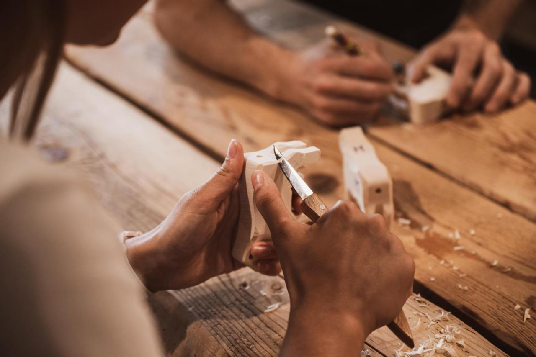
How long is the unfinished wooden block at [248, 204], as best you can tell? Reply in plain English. Approximately 10.1 cm.
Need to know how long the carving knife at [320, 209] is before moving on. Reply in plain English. Best guess, 17.4 cm.
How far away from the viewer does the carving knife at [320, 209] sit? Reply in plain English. It's roughly 50.1 cm from the lens.
